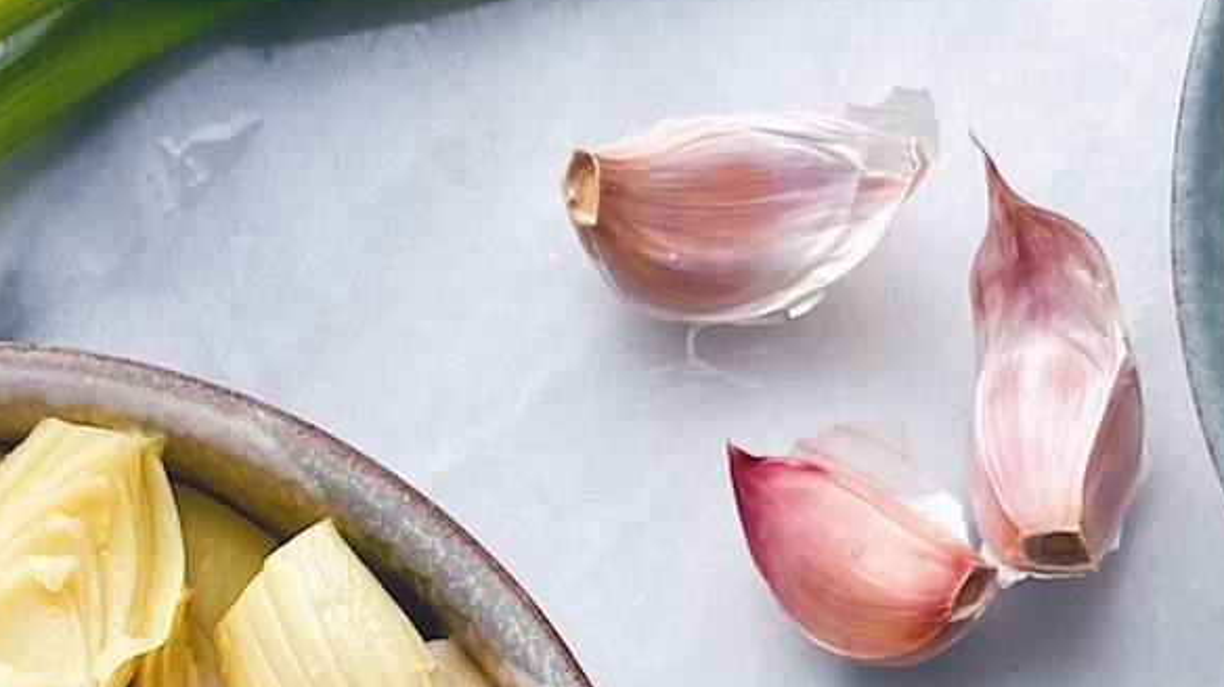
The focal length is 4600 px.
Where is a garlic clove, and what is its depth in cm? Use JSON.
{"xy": [1048, 392], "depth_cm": 40.9}
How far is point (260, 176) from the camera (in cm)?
42.1
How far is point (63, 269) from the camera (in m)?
0.421
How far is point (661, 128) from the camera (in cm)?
41.2
